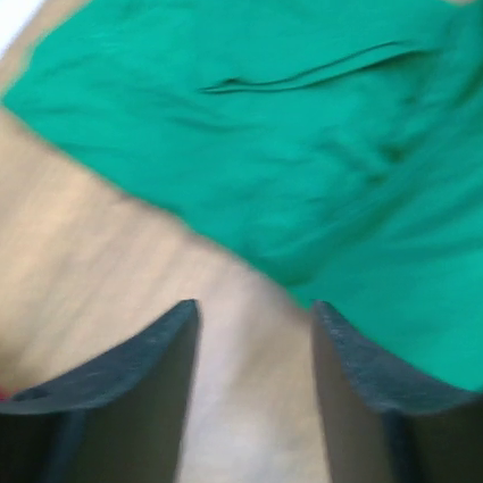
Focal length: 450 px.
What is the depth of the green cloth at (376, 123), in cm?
28.3
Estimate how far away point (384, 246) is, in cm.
25.2
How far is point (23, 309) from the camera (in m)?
0.27
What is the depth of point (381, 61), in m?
0.27
